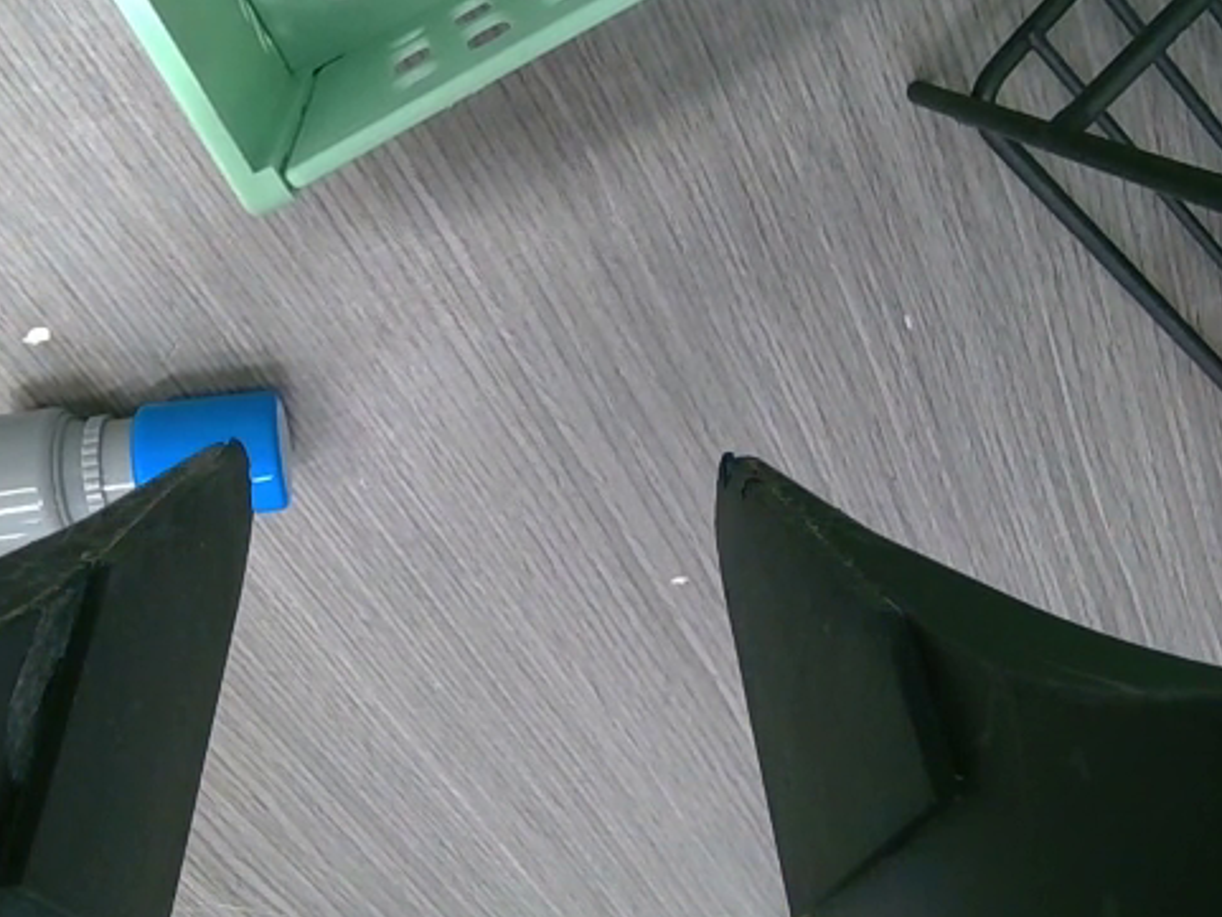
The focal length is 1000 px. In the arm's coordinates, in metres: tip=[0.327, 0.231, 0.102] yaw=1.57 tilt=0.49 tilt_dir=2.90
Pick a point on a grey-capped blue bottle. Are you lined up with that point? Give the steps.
Grey-capped blue bottle: pixel (47, 468)
Spot straight below the gripper: (440, 288)
Error right in the picture ~ -0.084 m
Error up in the picture ~ -0.029 m
Picture right, in the arm's axes = (cos(yaw), sin(yaw)) = (cos(1.57), sin(1.57)) = (0.001, 1.000)
Picture up, in the arm's axes = (-sin(yaw), cos(yaw)) = (-1.000, 0.001)
Move = error right * picture right + error up * picture up = -0.084 * (0.001, 1.000) + (-0.029) * (-1.000, 0.001) = (0.029, -0.084) m
Goal = tip + move = (0.327, 0.231) + (0.029, -0.084) = (0.356, 0.147) m
Length of the move = sqrt(0.029**2 + (-0.084)**2) = 0.089 m
Lined up (within 0.02 m)? 0.089 >= 0.02, so no
